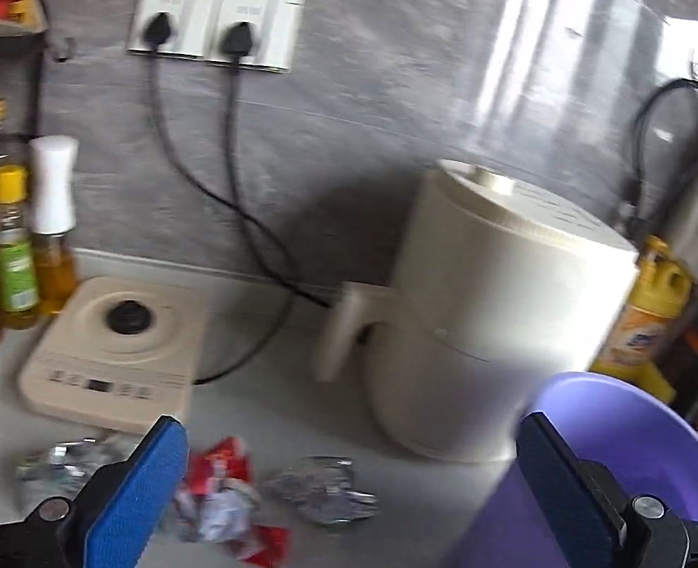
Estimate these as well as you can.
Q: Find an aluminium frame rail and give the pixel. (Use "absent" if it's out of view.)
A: absent
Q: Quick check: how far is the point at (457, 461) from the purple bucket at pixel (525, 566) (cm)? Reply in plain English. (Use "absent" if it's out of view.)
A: Approximately 18.8 centimeters.
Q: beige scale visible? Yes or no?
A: Yes.
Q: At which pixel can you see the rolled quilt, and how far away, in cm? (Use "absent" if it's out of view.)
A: absent
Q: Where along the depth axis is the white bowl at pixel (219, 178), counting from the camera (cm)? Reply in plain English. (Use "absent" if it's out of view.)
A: absent
